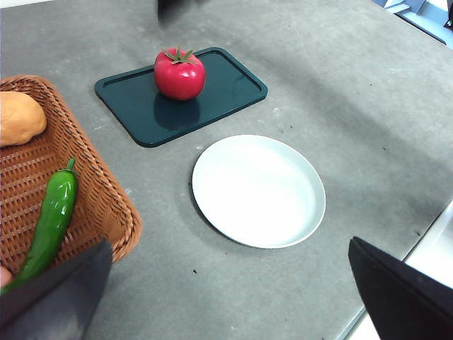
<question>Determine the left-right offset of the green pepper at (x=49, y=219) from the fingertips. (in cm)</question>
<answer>19.2 centimeters left</answer>
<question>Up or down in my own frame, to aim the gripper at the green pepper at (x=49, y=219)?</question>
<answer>Down</answer>
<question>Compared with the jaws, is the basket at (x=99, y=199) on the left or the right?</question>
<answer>Left</answer>
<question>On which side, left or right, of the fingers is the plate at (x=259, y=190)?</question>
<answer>Right</answer>
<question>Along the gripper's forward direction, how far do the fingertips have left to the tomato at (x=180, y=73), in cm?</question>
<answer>41.0 centimeters</answer>
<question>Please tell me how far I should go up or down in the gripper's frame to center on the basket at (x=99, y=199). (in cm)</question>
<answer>8.5 centimeters down</answer>
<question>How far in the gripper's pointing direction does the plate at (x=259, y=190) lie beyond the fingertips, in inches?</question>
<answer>12.2 inches</answer>
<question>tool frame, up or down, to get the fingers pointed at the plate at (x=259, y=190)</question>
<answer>Down</answer>
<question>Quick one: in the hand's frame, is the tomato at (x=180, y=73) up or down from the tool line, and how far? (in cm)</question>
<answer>3.8 centimeters up</answer>
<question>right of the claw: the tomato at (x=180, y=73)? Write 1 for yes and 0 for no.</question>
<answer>0</answer>
